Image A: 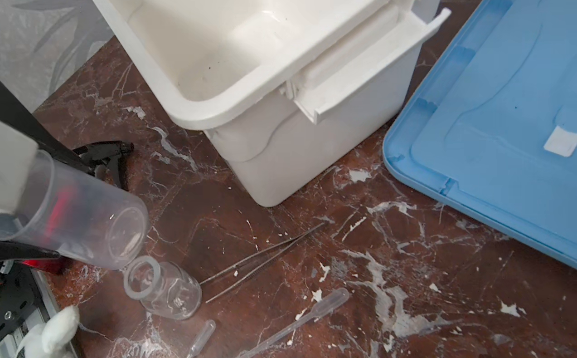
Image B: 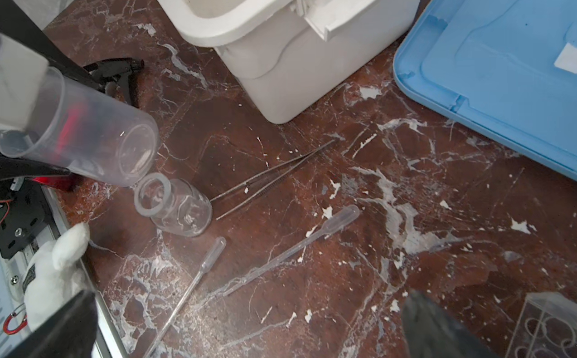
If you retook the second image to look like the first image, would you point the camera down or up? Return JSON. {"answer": "up"}
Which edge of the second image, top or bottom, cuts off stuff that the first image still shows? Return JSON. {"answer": "top"}
